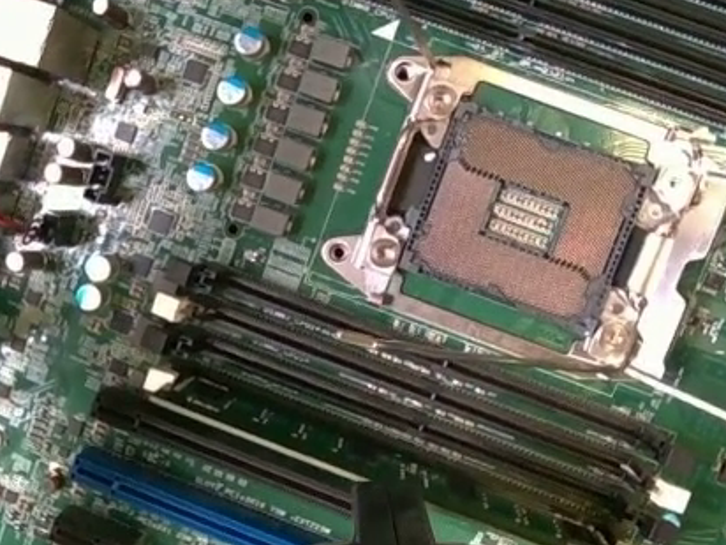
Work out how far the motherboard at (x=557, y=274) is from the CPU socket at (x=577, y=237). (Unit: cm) 1.2 cm
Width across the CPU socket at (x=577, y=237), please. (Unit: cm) 8.5 cm
